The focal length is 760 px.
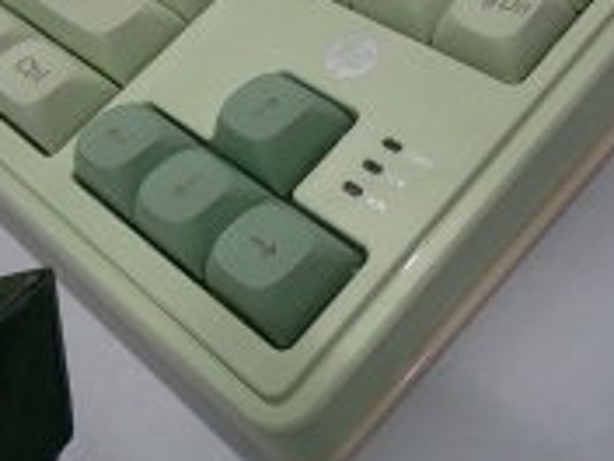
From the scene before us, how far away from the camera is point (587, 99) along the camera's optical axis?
12.3 cm

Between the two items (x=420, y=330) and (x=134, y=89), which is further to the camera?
(x=134, y=89)

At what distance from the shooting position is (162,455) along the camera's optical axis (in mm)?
130

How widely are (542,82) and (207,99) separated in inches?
2.34

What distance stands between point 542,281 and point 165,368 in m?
0.068

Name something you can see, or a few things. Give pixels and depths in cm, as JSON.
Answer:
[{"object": "arrow keys", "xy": [221, 193], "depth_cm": 12.1}]

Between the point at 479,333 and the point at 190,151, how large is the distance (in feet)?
0.188

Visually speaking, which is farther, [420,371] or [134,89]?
[134,89]

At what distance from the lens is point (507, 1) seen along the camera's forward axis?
4.82 inches

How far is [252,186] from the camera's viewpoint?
4.84 inches

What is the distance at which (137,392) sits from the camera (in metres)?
0.138

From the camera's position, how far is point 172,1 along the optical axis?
0.153 metres

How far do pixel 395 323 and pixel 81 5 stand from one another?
9.2 centimetres

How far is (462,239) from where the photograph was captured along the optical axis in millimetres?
114

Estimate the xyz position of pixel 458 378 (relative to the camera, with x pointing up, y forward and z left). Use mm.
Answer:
(-25, 124, -25)

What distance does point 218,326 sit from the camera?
0.379ft

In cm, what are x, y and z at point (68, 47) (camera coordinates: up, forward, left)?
(3.7, 15.6, 4.8)
